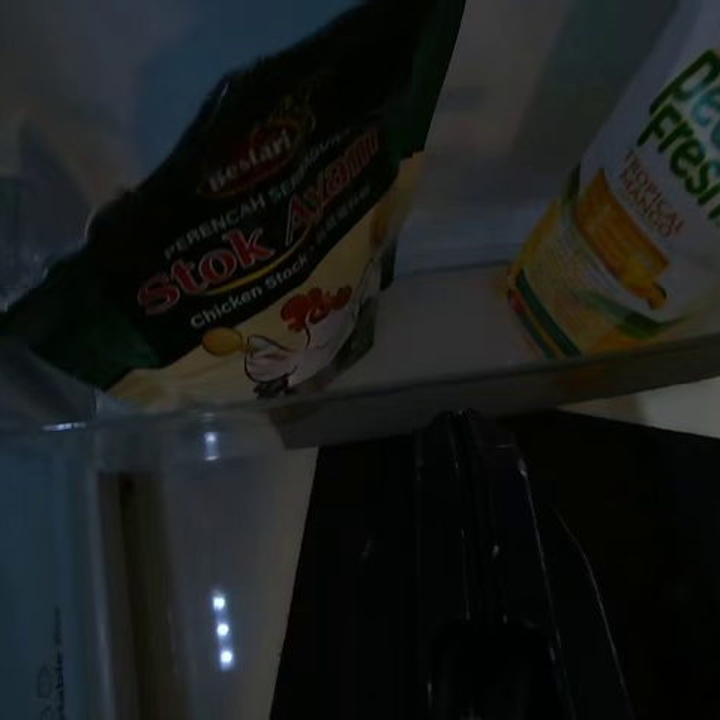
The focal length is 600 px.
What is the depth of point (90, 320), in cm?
14.8
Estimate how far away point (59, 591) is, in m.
0.434
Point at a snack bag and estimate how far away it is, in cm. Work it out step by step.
Pixel: (224, 284)
Opposite edges: (117, 395), (447, 58)
Apparent size = sqrt((447 - 117)^2 + (395 - 58)^2) = 472 px
Actual size: about 14.3 cm
Distance = focal length * actual size / apparent size = 600 * 14.3 / 472 = 18.2 cm
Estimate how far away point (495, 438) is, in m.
0.090
